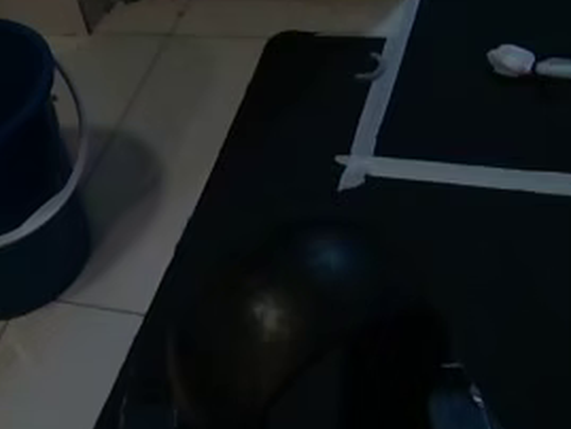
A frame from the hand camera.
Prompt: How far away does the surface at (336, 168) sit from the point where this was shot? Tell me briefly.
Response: 99.2 cm.

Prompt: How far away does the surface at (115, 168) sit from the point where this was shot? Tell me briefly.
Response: 104.7 cm.

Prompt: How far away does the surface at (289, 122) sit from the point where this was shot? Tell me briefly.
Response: 105.9 cm.

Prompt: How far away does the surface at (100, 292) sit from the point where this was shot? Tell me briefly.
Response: 91.8 cm.

